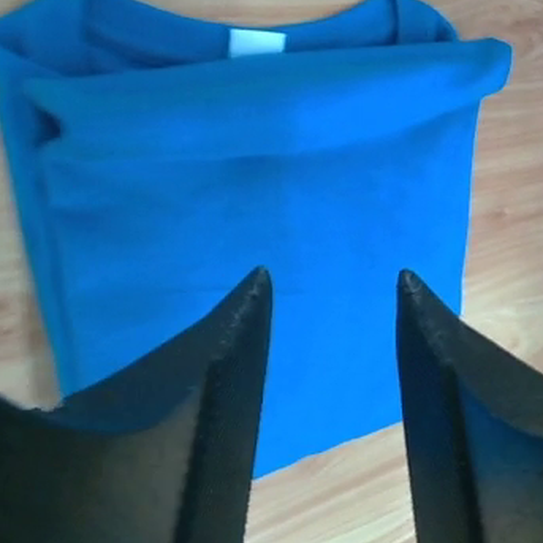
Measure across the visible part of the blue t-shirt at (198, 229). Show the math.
Actual size ≈ 21.8 cm
Opposite edges: (22, 227), (466, 234)
Size in the image = sqrt((466 - 22)^2 + (234 - 227)^2) = 444 px
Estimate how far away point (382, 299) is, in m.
0.31
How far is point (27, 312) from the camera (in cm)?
24.8
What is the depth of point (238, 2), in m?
0.28
